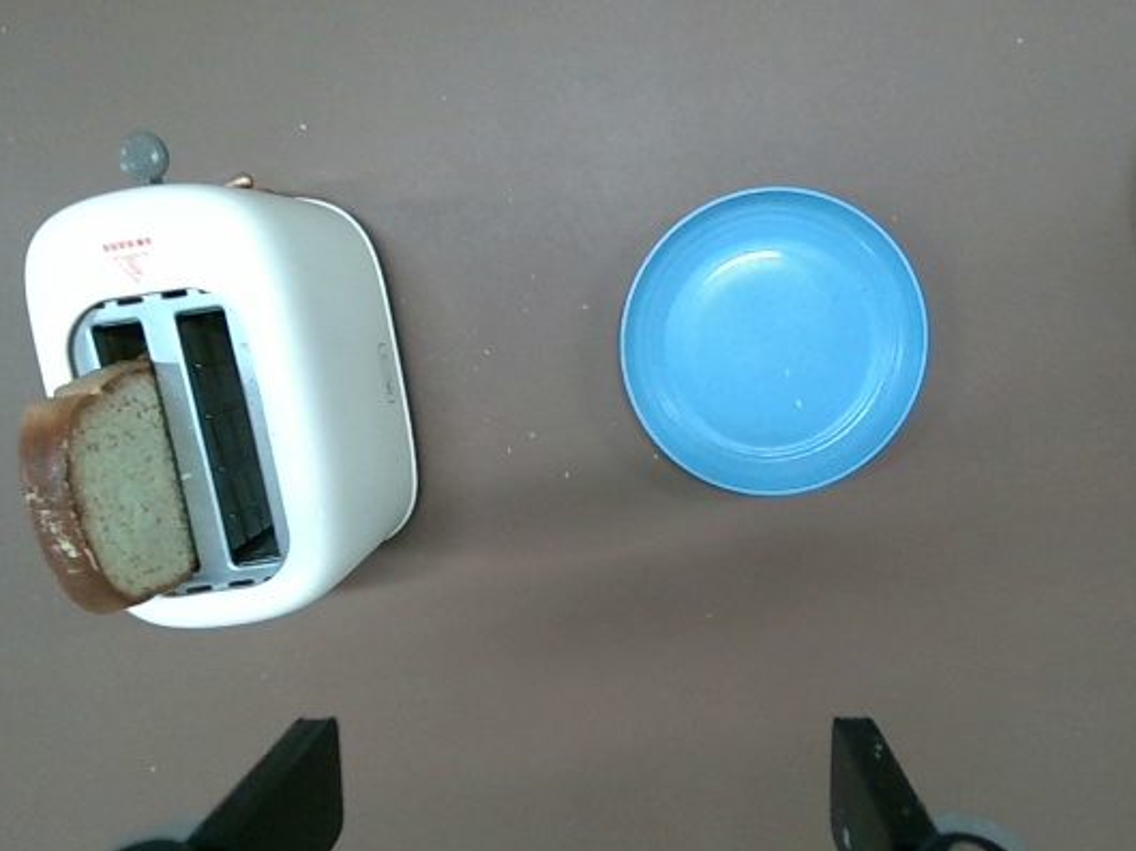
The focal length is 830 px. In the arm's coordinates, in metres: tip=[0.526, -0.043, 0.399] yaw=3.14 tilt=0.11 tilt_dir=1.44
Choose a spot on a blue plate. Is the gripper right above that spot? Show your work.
Blue plate: pixel (774, 331)
Going straight down, the gripper lands at: (633, 401)
Error right in the image ≈ 0.094 m
Error up in the image ≈ 0.042 m
Image right, in the arm's axes = (cos(yaw), sin(yaw)) = (cos(3.14), sin(3.14)) = (-1.000, 0.002)
Image up, in the arm's axes = (-sin(yaw), cos(yaw)) = (-0.002, -1.000)
Move = error right * image right + error up * image up = 0.094 * (-1.000, 0.002) + 0.042 * (-0.002, -1.000) = (-0.094, -0.042) m
New position = tip + move = (0.526, -0.043) + (-0.094, -0.042) = (0.432, -0.085) m
Distance to move = sqrt((-0.094)^2 + (-0.042)^2) = 0.103 m
Lined up (within 0.02 m)? 0.103 >= 0.02, so no
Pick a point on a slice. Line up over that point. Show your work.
Slice: pixel (99, 466)
Going straight down, the gripper lands at: (633, 401)
Error right in the image ≈ -0.226 m
Error up in the image ≈ 0.009 m, after correcting for the viewing angle (in raw pixels, the point is below the landing spot)
Image right, in the arm's axes = (cos(yaw), sin(yaw)) = (cos(3.14), sin(3.14)) = (-1.000, 0.002)
Image up, in the arm's axes = (-sin(yaw), cos(yaw)) = (-0.002, -1.000)
Move = error right * image right + error up * image up = -0.226 * (-1.000, 0.002) + 0.009 * (-0.002, -1.000) = (0.226, -0.009) m
New position = tip + move = (0.526, -0.043) + (0.226, -0.009) = (0.752, -0.052) m
Distance to move = sqrt(0.226^2 + (-0.009)^2) = 0.226 m
Lined up to begin with (within 0.02 m)? 0.226 >= 0.02, so no
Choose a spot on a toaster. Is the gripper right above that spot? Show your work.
Toaster: pixel (251, 292)
Going straight down, the gripper lands at: (633, 401)
Error right in the image ≈ -0.177 m
Error up in the image ≈ 0.080 m
Image right, in the arm's axes = (cos(yaw), sin(yaw)) = (cos(3.14), sin(3.14)) = (-1.000, 0.002)
Image up, in the arm's axes = (-sin(yaw), cos(yaw)) = (-0.002, -1.000)
Move = error right * image right + error up * image up = -0.177 * (-1.000, 0.002) + 0.080 * (-0.002, -1.000) = (0.177, -0.080) m
New position = tip + move = (0.526, -0.043) + (0.177, -0.080) = (0.703, -0.123) m
Distance to move = sqrt(0.177^2 + (-0.080)^2) = 0.194 m
Lined up (within 0.02 m)? 0.194 >= 0.02, so no
